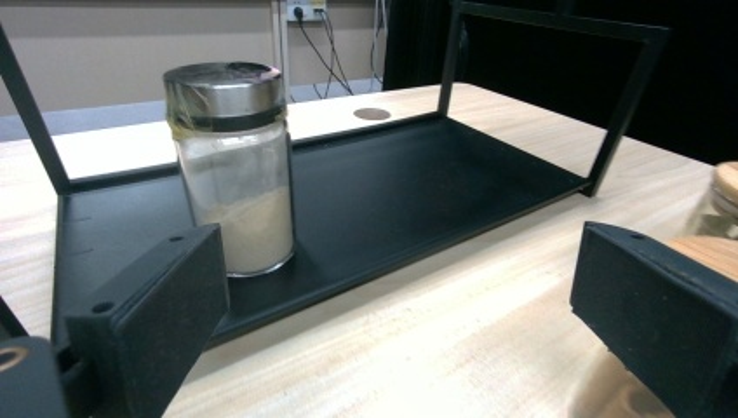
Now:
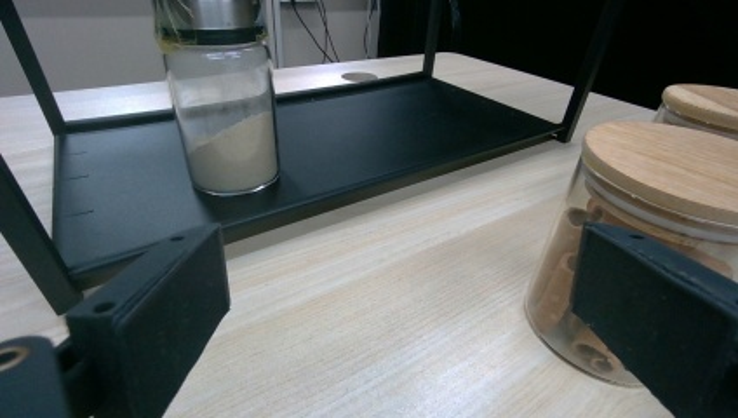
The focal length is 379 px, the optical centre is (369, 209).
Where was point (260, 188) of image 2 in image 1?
[276, 268]
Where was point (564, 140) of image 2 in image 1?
[590, 193]
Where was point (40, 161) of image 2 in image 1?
[41, 224]
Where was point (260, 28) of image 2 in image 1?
[279, 108]
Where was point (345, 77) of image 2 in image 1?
[358, 115]
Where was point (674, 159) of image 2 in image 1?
out of view
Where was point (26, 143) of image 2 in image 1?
[25, 201]
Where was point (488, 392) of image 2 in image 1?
out of view
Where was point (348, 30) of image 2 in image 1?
[354, 45]
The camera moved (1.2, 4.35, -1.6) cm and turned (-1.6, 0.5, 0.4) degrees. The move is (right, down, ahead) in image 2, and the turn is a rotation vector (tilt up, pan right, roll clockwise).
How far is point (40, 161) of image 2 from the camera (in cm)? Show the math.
Same point in image 1: (41, 224)
Lens distortion: small
With the camera's turn undone = (41, 224) rotated by (1.6, -0.5, -0.4) degrees = (36, 216)
Parallax in y = 216 - 161 = 55 px
Pixels from centre = 216 - 209 = 7 px
Depth = (focal length · move down - pixels from centre · move ahead) / parallax = (379 · 4.35 - 7 · (-1.6)) / 55 = (1648.65 - (-11.2)) / 55 = 1659.85 / 55 = 30.2 cm
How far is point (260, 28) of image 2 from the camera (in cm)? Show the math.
Same point in image 1: (279, 108)
Lens distortion: small
With the camera's turn undone = (279, 108) rotated by (1.6, -0.5, -0.4) degrees = (274, 97)
Parallax in y = 97 - 28 = 69 px
Pixels from centre = 97 - 209 = -112 px
Depth = (focal length · move down - pixels from centre · move ahead) / parallax = (379 · 4.35 - (-112) · (-1.6)) / 69 = (1648.65 - 179.2) / 69 = 1469.45 / 69 = 21.3 cm
